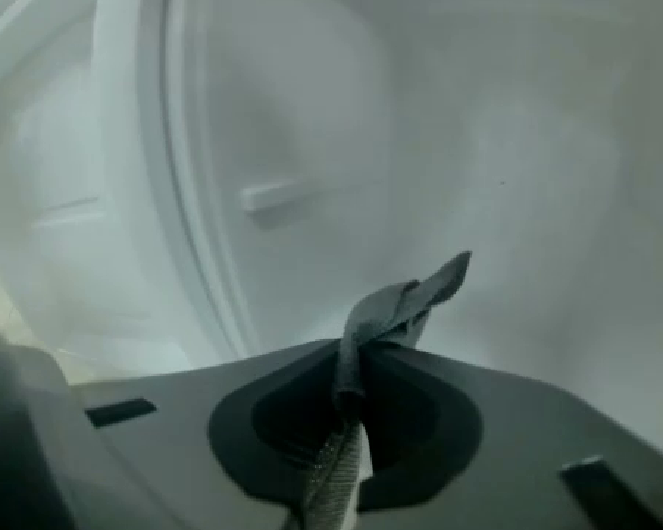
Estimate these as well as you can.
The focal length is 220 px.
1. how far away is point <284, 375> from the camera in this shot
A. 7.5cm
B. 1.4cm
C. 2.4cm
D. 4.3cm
A. 7.5cm
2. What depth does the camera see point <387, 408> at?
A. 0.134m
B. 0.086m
B. 0.086m
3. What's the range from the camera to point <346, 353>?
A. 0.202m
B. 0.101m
B. 0.101m
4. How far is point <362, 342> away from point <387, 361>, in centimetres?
1.6cm
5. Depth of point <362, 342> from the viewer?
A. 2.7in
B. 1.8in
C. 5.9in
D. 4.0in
D. 4.0in
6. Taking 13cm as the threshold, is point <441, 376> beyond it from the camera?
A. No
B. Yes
A. No
